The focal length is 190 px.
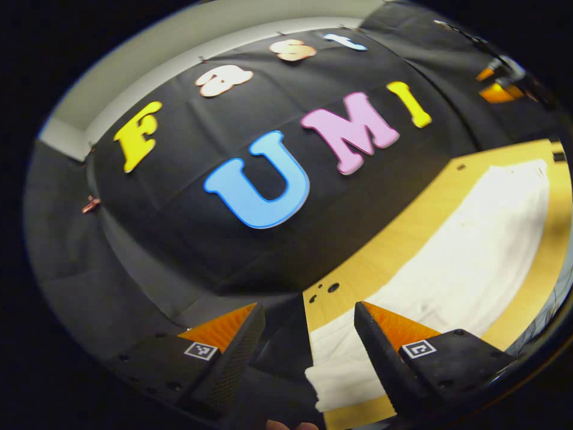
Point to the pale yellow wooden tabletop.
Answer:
[551,251]

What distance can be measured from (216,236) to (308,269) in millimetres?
383

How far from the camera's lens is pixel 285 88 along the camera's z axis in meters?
0.57

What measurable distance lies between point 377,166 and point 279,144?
1.253 ft

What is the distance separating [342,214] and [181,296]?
0.74 metres

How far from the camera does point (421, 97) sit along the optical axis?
1.804ft

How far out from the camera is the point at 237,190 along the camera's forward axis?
1.983 ft

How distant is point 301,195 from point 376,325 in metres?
0.56

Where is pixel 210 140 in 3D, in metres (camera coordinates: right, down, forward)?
(-0.265, -0.287, 0.569)

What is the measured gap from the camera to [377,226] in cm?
71.4

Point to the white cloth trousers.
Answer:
(462,263)

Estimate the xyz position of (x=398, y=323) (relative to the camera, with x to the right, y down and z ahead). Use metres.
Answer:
(0.066, 0.076, 0.084)

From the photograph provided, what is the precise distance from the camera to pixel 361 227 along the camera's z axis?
0.71 m

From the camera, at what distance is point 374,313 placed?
0.336ft

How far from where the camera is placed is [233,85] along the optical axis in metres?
0.55

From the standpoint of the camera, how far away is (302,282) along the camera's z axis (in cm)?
75.0
